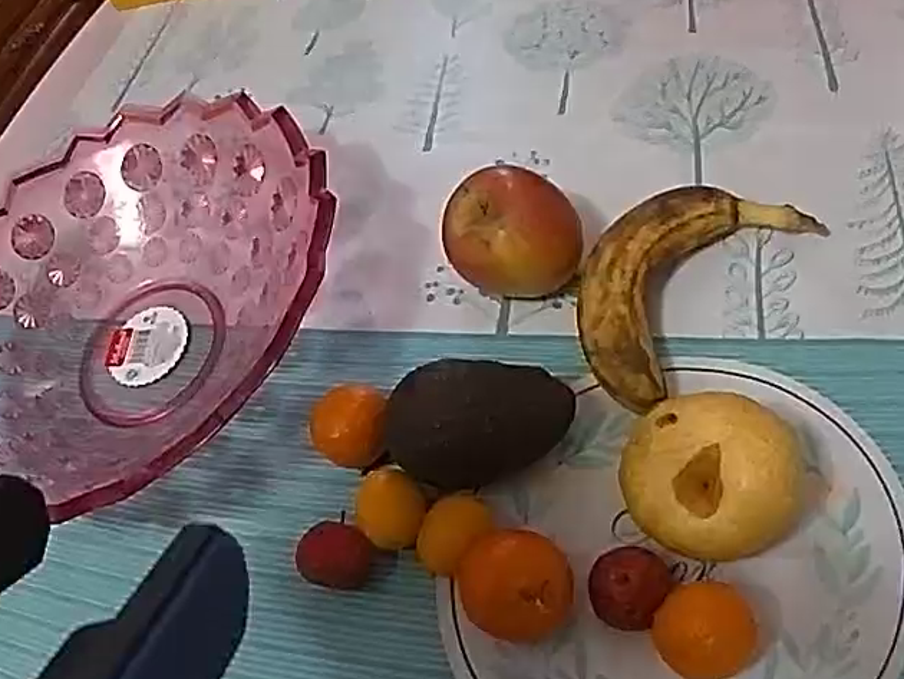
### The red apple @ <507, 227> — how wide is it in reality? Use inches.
around 2.7 in

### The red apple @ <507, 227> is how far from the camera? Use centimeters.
around 41.0 cm

